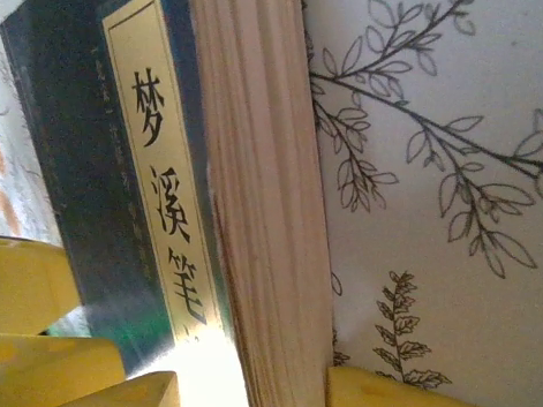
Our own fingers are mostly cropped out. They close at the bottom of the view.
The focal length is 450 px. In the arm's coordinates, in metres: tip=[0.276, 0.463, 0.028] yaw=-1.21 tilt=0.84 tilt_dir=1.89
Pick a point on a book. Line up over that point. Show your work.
Book: pixel (157, 57)
Spot straight below the gripper: (252, 390)
Gap right in the image ≈ -0.017 m
Gap up in the image ≈ 0.065 m
Image right, in the arm's axes = (cos(yaw), sin(yaw)) = (cos(-1.21), sin(-1.21)) = (0.353, -0.936)
Image up, in the arm's axes = (-sin(yaw), cos(yaw)) = (0.936, 0.353)
Move = gap right × image right + gap up × image up = -0.017 × (0.353, -0.936) + 0.065 × (0.936, 0.353) = (0.055, 0.039) m
New position = tip + move = (0.276, 0.463) + (0.055, 0.039) = (0.331, 0.502) m
Distance to move = √(0.055² + 0.039²) = 0.067 m
Lined up before moving (within 0.02 m)? 0.067 ≥ 0.02, so no
